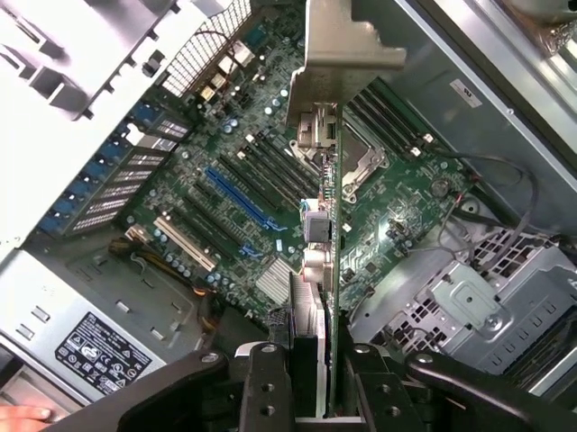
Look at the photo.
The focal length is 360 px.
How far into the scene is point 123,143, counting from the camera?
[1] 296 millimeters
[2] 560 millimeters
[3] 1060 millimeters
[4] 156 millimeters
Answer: [1] 296 millimeters
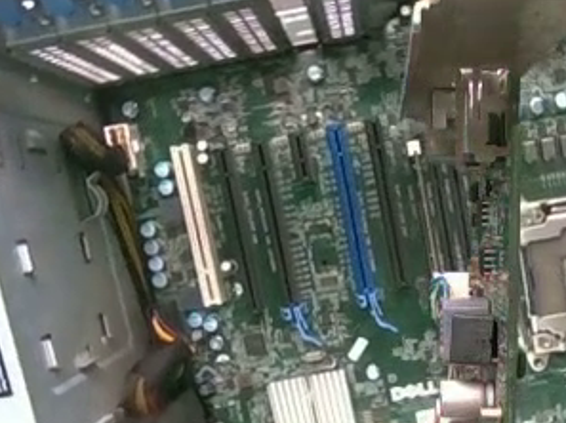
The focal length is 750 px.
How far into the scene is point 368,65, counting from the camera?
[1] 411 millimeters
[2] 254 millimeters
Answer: [1] 411 millimeters
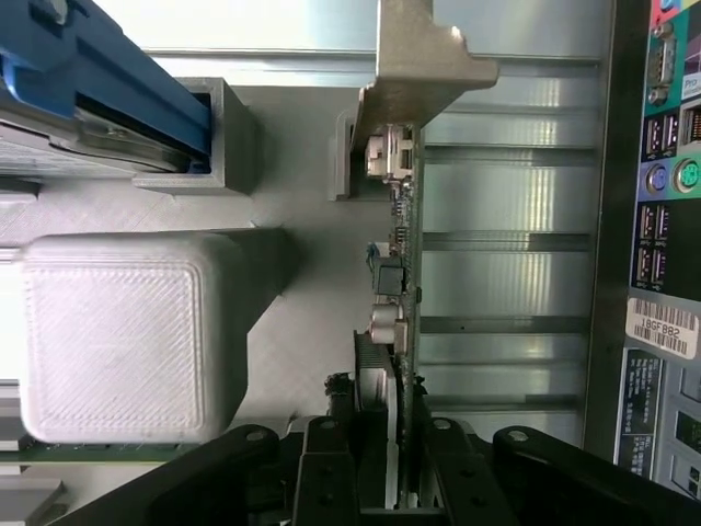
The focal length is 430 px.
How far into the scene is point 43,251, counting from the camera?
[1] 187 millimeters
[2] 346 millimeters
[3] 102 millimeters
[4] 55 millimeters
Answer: [4] 55 millimeters
